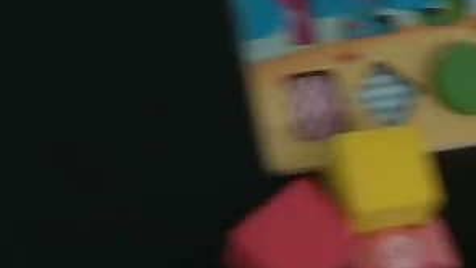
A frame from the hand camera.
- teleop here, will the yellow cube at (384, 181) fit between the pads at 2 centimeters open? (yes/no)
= No.
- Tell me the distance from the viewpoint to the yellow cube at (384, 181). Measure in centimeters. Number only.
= 41.1
